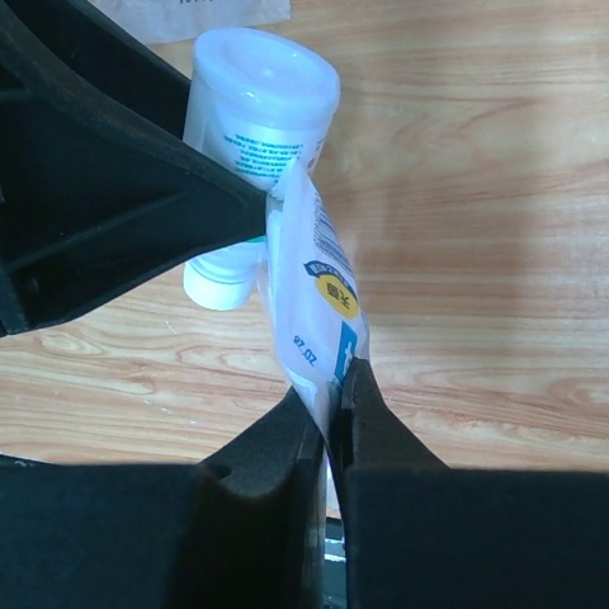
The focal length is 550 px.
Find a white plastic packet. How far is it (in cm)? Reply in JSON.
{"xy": [314, 305], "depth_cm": 12.8}
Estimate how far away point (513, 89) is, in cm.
20.4
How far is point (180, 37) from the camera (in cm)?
24.0
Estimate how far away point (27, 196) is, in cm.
12.8
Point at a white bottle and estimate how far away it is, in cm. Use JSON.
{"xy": [265, 83], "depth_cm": 14.8}
